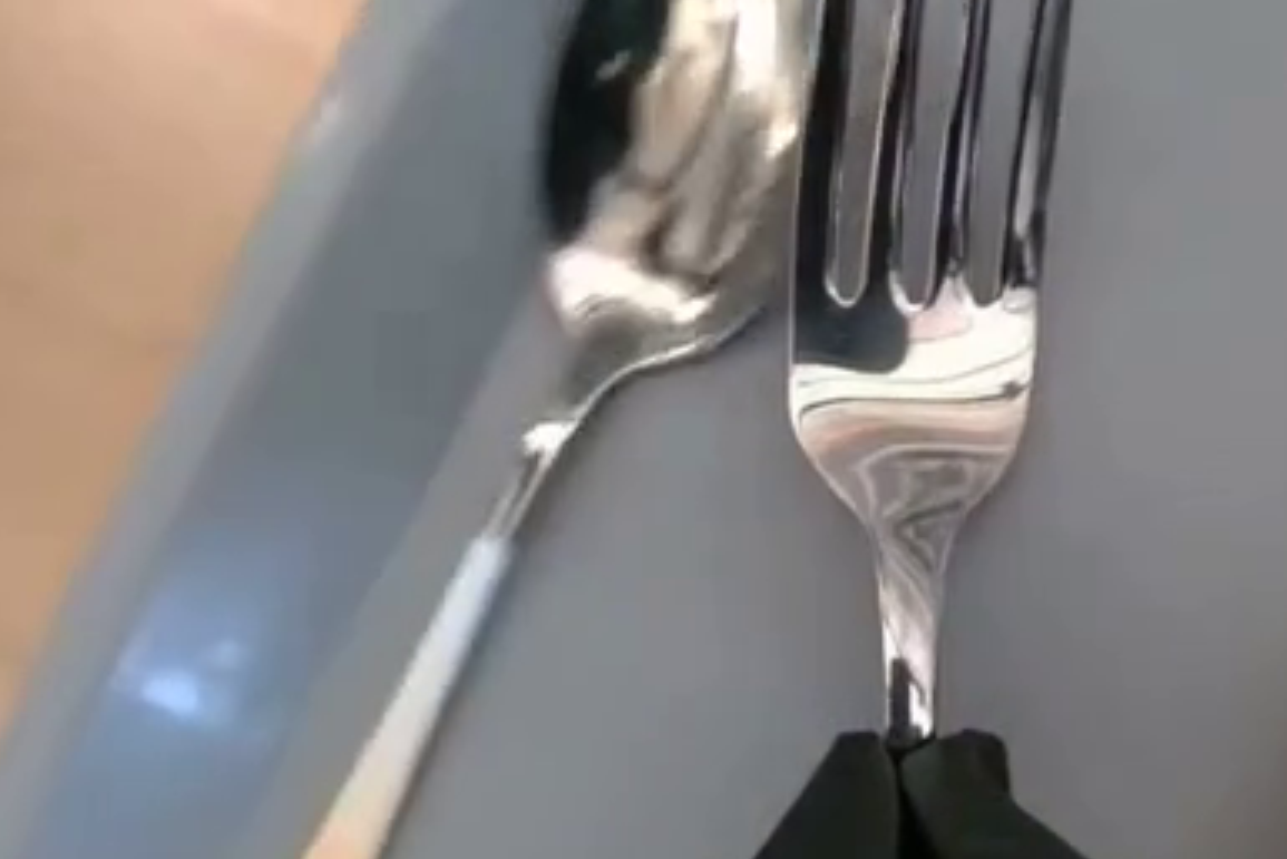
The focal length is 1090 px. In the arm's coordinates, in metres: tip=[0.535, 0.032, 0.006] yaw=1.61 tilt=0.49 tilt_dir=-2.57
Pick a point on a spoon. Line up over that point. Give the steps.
Spoon: pixel (610, 225)
Going straight down, the gripper lands at: (919, 768)
Offset right in the image ≈ -0.035 m
Offset up in the image ≈ 0.061 m
Image right, in the arm's axes = (cos(yaw), sin(yaw)) = (cos(1.61), sin(1.61)) = (-0.039, 0.999)
Image up, in the arm's axes = (-sin(yaw), cos(yaw)) = (-0.999, -0.039)
Move = offset right × image right + offset up × image up = -0.035 × (-0.039, 0.999) + 0.061 × (-0.999, -0.039) = (-0.060, -0.037) m
Goal = tip + move = (0.535, 0.032) + (-0.060, -0.037) = (0.475, -0.005) m
Length of the move = √((-0.060)² + (-0.037)²) = 0.070 m
Lined up before moving (within 0.02 m)? 0.070 ≥ 0.02, so no
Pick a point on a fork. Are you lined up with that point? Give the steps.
Fork: pixel (927, 295)
Going straight down, the gripper lands at: (919, 768)
Offset right in the image ≈ 0.001 m
Offset up in the image ≈ 0.051 m
Image right, in the arm's axes = (cos(yaw), sin(yaw)) = (cos(1.61), sin(1.61)) = (-0.039, 0.999)
Image up, in the arm's axes = (-sin(yaw), cos(yaw)) = (-0.999, -0.039)
Move = offset right × image right + offset up × image up = 0.001 × (-0.039, 0.999) + 0.051 × (-0.999, -0.039) = (-0.051, -0.001) m
Goal = tip + move = (0.535, 0.032) + (-0.051, -0.001) = (0.484, 0.031) m
Length of the move = √((-0.051)² + (-0.001)²) = 0.051 m
Lined up (within 0.02 m)? 0.051 ≥ 0.02, so no
